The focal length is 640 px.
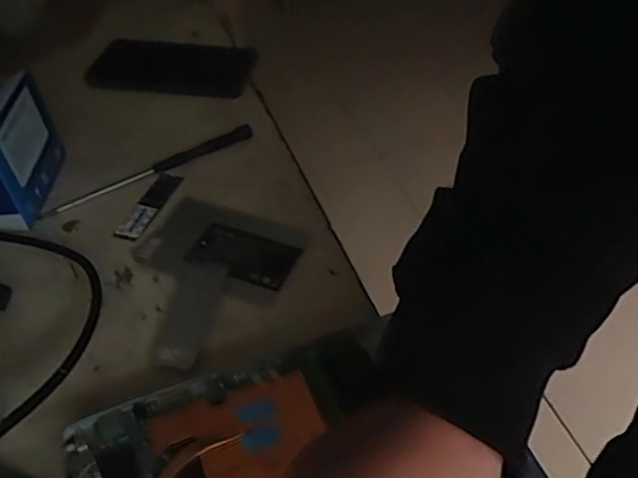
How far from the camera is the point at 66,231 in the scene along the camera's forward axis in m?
0.480

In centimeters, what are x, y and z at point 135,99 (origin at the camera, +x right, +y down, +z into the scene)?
(-16.9, -12.8, 58.8)

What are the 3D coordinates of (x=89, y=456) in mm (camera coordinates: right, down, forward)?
(-122, 116, 339)

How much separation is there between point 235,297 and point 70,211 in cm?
15.6

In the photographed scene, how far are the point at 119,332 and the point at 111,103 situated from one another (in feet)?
0.846

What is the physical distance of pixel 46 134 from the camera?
0.484 m

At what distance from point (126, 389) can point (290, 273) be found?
13.3 centimetres

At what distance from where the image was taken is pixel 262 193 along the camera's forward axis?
20.30 inches

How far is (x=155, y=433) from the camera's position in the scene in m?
0.344

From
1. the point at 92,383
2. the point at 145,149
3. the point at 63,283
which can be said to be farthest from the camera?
the point at 145,149

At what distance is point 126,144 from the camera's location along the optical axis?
0.552 meters

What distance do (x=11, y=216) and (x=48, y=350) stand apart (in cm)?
12.2

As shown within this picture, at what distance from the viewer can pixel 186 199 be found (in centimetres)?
50.3

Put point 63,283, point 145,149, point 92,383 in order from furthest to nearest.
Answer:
point 145,149 > point 63,283 > point 92,383

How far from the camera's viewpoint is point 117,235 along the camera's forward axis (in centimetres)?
47.3

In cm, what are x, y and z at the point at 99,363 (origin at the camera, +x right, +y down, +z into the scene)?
(-13.6, 7.7, 39.6)

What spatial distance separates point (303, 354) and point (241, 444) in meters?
0.066

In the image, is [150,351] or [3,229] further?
[3,229]

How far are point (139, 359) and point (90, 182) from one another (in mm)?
180

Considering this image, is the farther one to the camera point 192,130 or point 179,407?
point 192,130

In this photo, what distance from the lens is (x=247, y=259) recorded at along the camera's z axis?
45.3cm

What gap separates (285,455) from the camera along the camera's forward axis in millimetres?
331

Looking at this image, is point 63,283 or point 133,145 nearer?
point 63,283
